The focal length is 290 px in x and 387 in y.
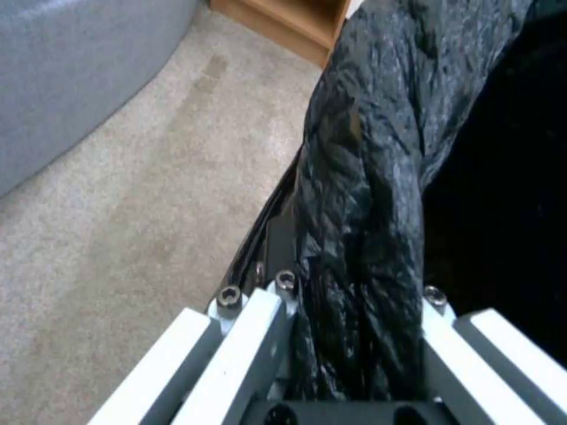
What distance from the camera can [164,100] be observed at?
60.5 cm

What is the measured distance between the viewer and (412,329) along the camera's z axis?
0.070 meters

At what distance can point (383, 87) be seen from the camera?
0.089 m

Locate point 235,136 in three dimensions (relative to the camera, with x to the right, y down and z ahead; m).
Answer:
(-0.106, -0.125, 0.628)

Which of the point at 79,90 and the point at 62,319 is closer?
the point at 62,319

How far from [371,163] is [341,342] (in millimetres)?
38

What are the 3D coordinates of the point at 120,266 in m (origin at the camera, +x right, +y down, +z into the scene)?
(-0.229, 0.056, 0.400)

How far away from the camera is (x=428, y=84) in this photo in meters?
0.097

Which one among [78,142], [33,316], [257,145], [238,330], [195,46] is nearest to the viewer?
[238,330]

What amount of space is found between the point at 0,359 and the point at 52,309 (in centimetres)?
5.4

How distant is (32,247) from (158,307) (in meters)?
0.170

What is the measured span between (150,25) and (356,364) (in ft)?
2.042

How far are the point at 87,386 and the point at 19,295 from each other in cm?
12.1

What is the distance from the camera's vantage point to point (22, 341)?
320 millimetres

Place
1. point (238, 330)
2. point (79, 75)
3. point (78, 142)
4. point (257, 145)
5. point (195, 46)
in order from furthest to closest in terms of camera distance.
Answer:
point (195, 46) > point (257, 145) > point (78, 142) > point (79, 75) > point (238, 330)

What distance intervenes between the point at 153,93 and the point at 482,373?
2.176 ft

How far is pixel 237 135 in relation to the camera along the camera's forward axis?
630mm

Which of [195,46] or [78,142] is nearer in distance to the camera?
[78,142]

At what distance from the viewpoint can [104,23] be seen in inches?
17.16

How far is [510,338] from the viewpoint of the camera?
69mm

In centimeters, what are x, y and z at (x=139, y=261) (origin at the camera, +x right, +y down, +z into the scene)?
(-20.8, 5.3, 41.3)

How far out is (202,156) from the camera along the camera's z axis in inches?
22.08

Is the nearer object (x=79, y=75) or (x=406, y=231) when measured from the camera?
(x=406, y=231)
